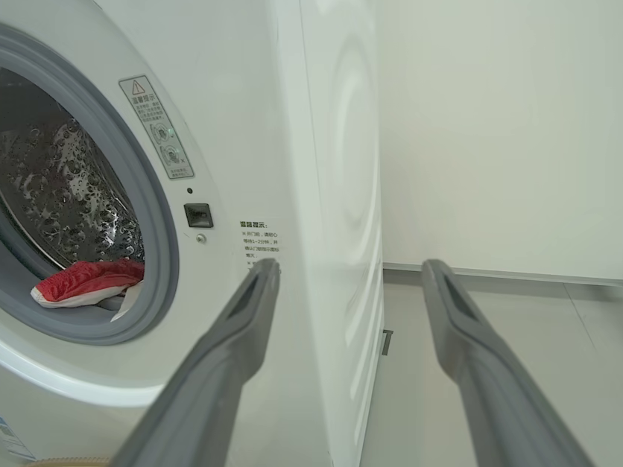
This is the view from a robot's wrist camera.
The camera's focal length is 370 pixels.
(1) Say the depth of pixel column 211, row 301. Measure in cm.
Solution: about 35cm
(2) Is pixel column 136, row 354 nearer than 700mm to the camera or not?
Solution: yep
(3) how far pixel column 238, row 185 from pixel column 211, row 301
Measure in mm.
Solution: about 133mm
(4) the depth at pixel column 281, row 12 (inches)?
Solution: about 9in
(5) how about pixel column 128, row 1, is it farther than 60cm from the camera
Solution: nope
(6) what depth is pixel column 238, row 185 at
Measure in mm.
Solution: about 273mm
